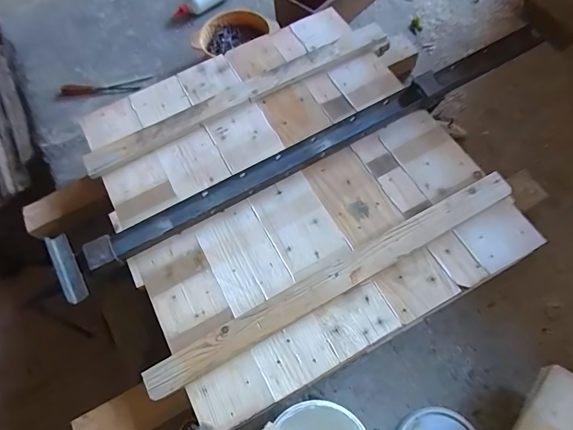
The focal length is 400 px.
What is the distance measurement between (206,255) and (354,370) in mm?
415

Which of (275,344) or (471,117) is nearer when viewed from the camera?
(275,344)

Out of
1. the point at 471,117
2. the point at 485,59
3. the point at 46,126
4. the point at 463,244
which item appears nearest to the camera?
the point at 463,244

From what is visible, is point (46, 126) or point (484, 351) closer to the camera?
point (484, 351)

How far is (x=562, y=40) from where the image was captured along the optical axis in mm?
961

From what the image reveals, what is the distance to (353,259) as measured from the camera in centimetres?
77.7

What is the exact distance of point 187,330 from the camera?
0.76 meters

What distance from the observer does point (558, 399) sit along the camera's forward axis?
27.94 inches

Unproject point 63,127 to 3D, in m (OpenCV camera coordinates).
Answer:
(-0.751, -0.295, 1.347)

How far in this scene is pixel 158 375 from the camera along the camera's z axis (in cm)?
70.5

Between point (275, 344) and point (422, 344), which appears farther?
point (422, 344)

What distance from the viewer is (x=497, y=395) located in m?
0.83

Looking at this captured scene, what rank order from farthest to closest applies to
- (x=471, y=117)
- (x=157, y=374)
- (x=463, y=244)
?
1. (x=471, y=117)
2. (x=463, y=244)
3. (x=157, y=374)

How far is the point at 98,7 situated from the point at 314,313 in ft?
4.70

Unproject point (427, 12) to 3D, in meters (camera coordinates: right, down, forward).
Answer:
(0.489, -0.704, 1.388)

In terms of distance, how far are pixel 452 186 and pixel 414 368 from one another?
1.339 feet

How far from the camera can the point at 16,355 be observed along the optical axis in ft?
4.01

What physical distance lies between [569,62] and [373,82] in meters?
0.74

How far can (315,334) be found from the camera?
0.73 meters

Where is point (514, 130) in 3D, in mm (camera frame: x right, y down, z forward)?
(655, -241, 1142)

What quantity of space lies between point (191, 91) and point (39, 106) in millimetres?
673

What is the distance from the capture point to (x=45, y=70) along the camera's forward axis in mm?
1449

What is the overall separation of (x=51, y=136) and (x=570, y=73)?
1637 millimetres
